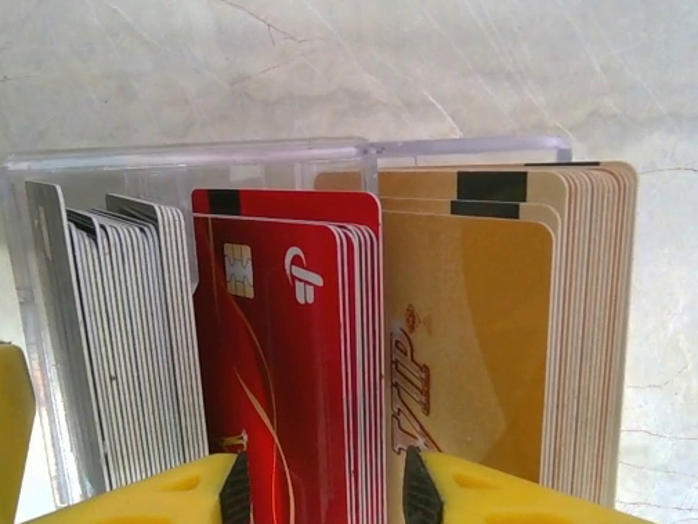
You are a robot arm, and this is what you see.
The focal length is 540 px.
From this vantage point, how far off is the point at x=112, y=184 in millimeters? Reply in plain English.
Around 140 mm.
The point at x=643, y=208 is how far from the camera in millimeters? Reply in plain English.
Approximately 173 mm.
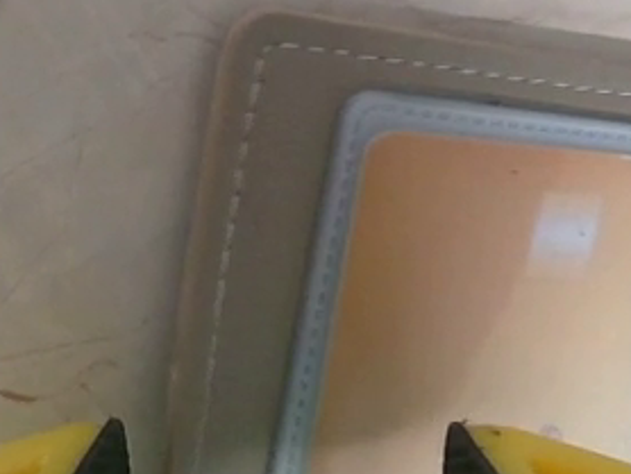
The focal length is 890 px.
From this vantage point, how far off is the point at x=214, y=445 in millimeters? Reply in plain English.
Around 104 mm.
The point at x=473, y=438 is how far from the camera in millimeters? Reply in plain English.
Approximately 87 mm.
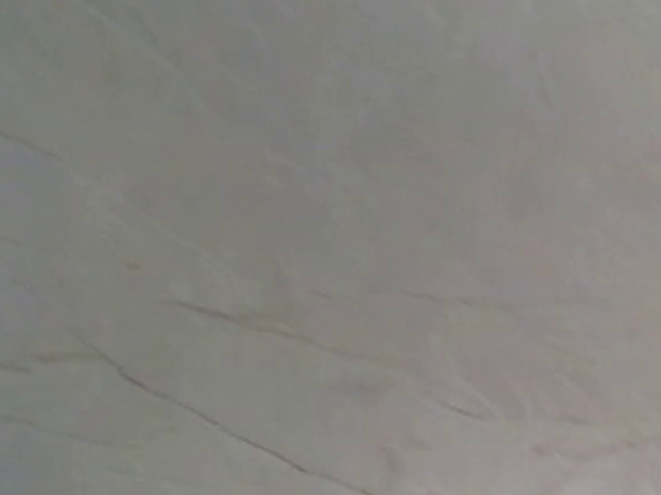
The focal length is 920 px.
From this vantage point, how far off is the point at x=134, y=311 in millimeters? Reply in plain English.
Around 177 mm.
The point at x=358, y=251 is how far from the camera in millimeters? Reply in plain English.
Approximately 189 mm.
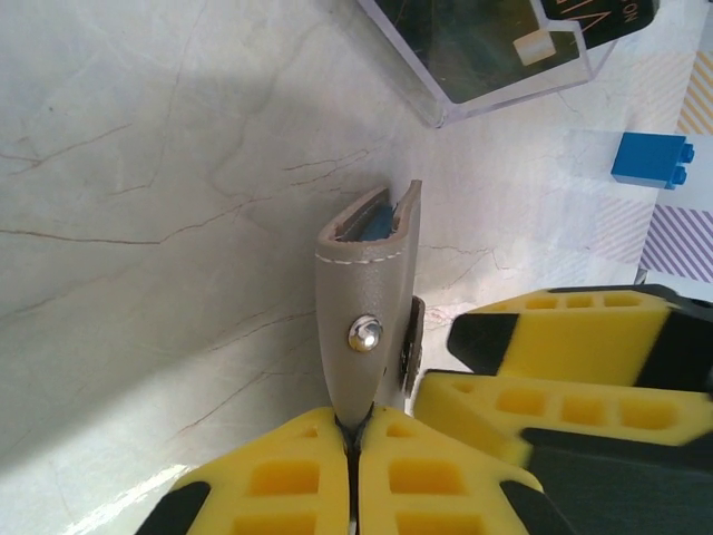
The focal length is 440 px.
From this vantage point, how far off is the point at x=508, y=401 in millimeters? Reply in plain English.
Around 101 mm.
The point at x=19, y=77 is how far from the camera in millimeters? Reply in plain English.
Approximately 69 mm.
